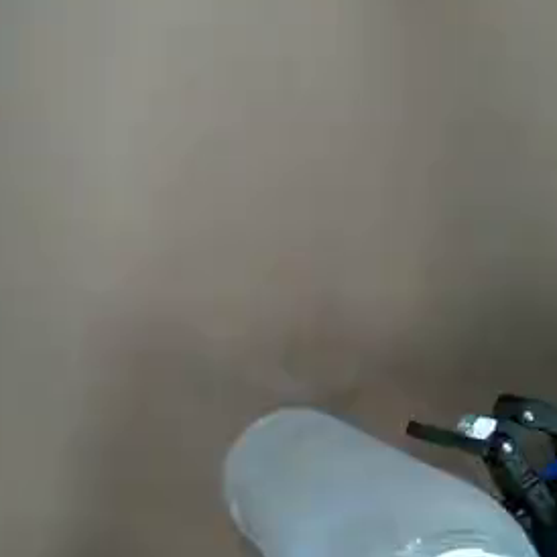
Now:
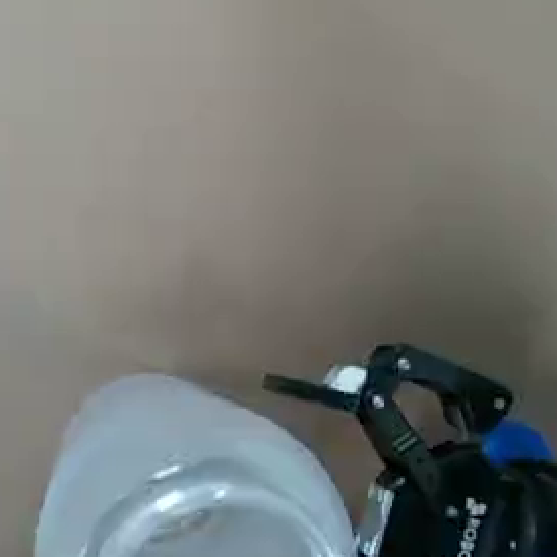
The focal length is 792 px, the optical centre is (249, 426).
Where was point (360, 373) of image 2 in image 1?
[492, 423]
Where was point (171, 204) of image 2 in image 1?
[310, 264]
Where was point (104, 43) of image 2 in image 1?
[257, 126]
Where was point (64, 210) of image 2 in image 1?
[220, 271]
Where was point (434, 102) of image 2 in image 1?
[536, 171]
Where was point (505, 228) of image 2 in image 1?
out of view
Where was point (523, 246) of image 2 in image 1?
out of view
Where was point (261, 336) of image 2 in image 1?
[383, 377]
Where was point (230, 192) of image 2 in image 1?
[360, 252]
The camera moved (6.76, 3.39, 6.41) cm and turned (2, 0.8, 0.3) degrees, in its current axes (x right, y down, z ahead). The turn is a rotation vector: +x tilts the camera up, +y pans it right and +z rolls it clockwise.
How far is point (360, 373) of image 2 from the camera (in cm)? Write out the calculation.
Match in image 1: (492, 423)
Lens distortion: small
With the camera's turn undone = (492, 423) rotated by (-2, -0.8, -0.3) degrees = (480, 449)
Disparity in x = 480 - 360 = 120 px
Pixels from centre = 480 - 249 = 231 px
Depth = (focal length * move right - pixels from centre * move ahead) / disparity = (792 * 6.76 - 231 * 6.41) / 120 = (5353.92 - 1480.71) / 120 = 3873.21 / 120 = 32.3 cm
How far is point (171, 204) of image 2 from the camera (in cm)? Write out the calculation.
Match in image 1: (310, 264)
Lens distortion: small
With the camera's turn undone = (310, 264) rotated by (-2, -0.8, -0.3) degrees = (298, 292)
Disparity in x = 298 - 171 = 127 px
Pixels from centre = 298 - 249 = 49 px
Depth = (focal length * move right - pixels from centre * move ahead) / disparity = (792 * 6.76 - 49 * 6.41) / 127 = (5353.92 - 314.09) / 127 = 5039.83 / 127 = 39.7 cm
